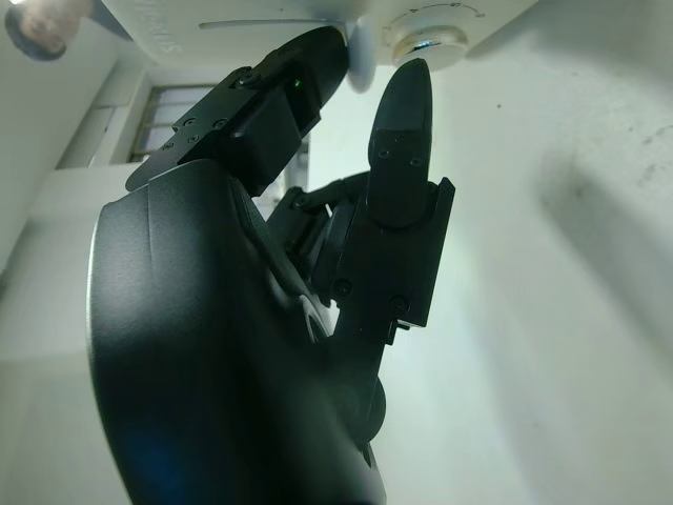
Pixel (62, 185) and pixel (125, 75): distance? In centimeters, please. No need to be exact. 113 centimeters
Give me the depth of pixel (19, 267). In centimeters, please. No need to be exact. 151 centimeters
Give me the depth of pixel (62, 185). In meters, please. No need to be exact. 1.78 meters
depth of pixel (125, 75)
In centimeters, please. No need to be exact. 238 centimeters
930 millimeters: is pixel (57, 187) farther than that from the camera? Yep
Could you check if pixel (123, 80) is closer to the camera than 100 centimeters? Nope
